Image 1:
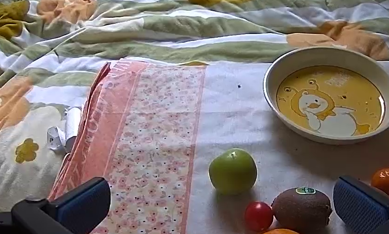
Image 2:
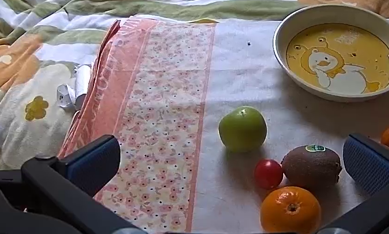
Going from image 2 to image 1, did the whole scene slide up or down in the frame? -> Down.
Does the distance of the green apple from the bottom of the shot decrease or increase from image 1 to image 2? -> Increase.
